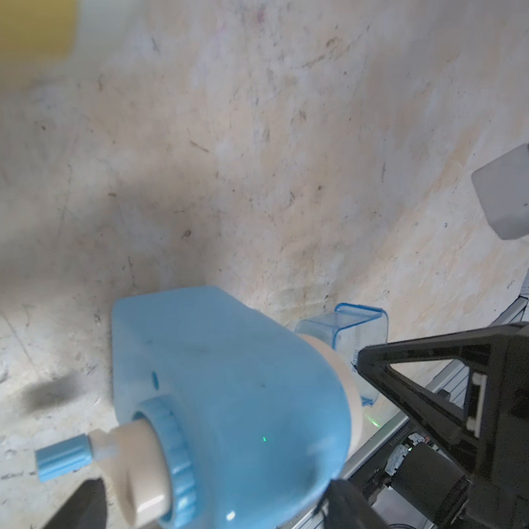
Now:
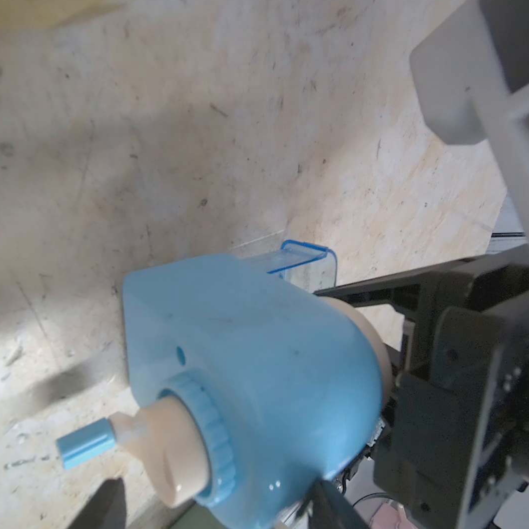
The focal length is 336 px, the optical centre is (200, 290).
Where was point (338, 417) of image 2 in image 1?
moved
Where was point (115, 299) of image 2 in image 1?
[99, 326]
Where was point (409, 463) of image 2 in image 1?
moved
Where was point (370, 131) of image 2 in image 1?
[372, 155]
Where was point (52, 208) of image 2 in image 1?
[33, 245]
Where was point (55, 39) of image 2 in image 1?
[31, 97]
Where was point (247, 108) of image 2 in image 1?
[230, 143]
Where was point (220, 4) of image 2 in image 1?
[196, 50]
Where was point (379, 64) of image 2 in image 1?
[379, 89]
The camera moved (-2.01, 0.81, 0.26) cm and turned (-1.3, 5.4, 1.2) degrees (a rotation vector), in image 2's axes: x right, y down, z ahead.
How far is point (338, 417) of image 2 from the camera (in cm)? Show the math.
In image 1: it moved, so can't triangulate
Estimated depth ≈ 9.0 cm
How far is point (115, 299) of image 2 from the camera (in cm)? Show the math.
In image 1: (99, 326)
Lens distortion: small
Without the rotation = (99, 326) rotated by (1.3, -5.4, -1.2) degrees = (64, 322)
Shift in x = 64 - 115 = -51 px
Pixels from centre = 64 - 200 = -136 px
Depth = (focal length · move right - pixels from centre · move ahead) / shift = (336 · (-2.01) - (-136) · 0.26) / (-51) = (-675.36 - (-35.36)) / (-51) = -640 / (-51) = 12.5 cm
